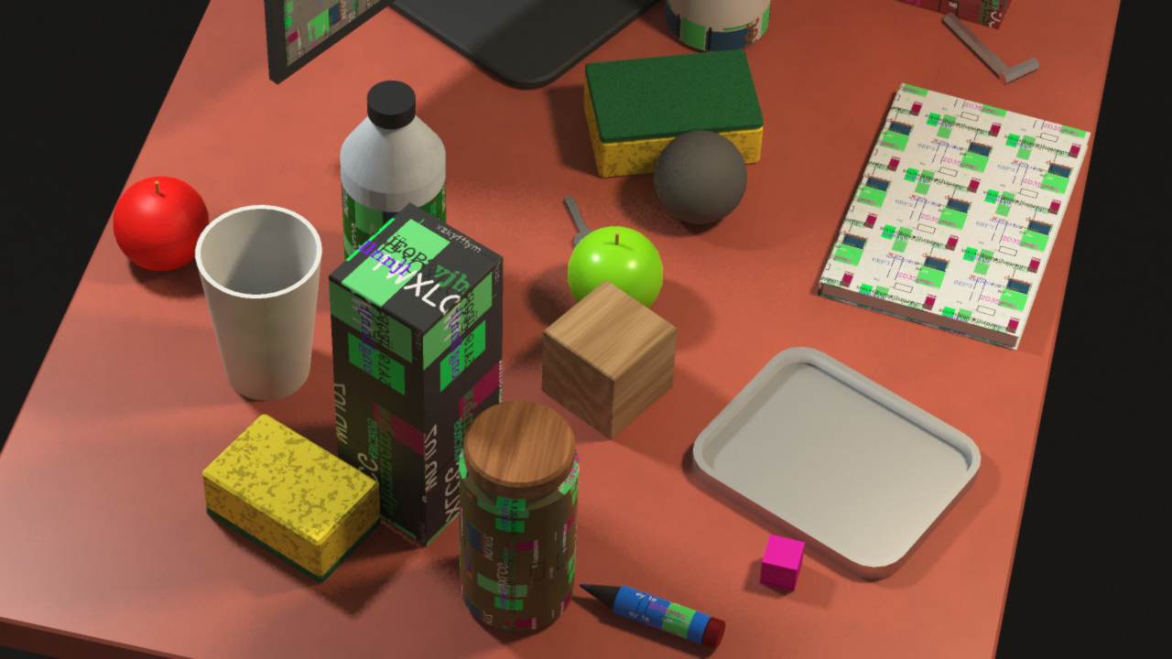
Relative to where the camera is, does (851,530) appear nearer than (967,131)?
Yes

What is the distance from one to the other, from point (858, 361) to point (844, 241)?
0.308ft

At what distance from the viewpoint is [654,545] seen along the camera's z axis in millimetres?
1965

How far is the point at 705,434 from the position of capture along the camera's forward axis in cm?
200.8

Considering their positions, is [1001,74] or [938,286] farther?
[1001,74]

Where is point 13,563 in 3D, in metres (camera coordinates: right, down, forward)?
(-0.348, 0.142, 1.944)

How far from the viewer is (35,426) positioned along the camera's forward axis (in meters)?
2.014

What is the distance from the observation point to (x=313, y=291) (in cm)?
197.3

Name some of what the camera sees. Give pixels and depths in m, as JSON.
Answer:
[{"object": "sponge", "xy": [668, 106], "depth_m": 2.157}, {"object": "jar", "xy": [517, 515], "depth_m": 1.828}]

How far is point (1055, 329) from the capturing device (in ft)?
6.856

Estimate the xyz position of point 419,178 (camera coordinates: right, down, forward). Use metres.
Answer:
(-0.103, -0.094, 1.994)

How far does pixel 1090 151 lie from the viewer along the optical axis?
219.7 centimetres

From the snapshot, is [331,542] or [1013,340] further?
[1013,340]

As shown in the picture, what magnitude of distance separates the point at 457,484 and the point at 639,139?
0.314 metres

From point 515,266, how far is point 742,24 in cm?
25.8

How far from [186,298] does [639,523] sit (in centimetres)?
34.4

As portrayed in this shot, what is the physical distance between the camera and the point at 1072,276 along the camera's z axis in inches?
130.77

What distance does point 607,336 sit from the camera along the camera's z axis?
199.7cm
